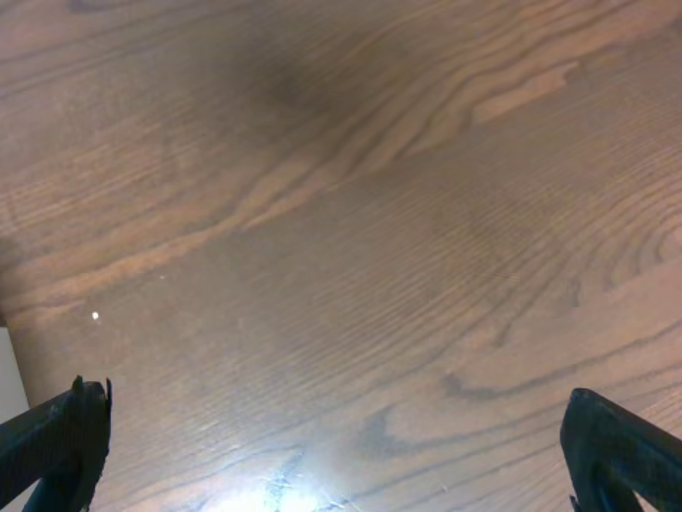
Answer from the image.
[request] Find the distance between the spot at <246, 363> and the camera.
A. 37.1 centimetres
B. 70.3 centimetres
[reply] A
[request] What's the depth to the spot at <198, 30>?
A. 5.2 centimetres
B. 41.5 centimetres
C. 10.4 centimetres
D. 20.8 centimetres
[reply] B
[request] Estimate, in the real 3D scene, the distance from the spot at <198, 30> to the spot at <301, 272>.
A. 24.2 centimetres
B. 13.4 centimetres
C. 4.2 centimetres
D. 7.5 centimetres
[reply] A
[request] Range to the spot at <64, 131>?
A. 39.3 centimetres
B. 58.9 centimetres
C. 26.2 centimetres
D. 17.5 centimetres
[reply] A
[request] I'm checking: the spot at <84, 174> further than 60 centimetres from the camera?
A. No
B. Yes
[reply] A
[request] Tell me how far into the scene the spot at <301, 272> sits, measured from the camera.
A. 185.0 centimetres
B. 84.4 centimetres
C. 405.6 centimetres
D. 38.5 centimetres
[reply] D
